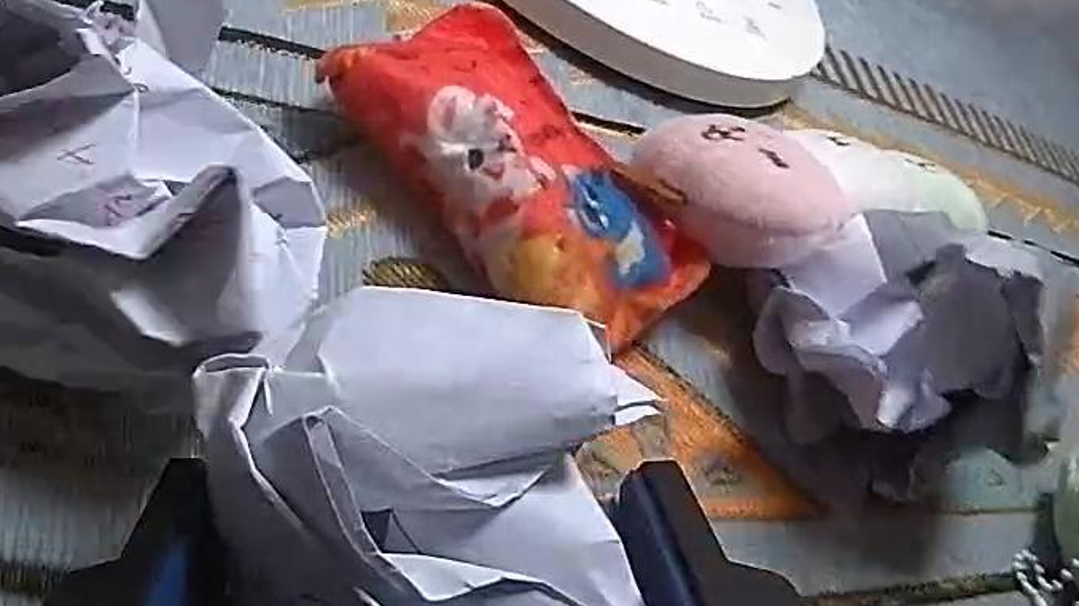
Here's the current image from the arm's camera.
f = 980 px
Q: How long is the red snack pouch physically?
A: 7.3 cm
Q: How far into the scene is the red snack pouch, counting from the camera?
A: 18.1 cm
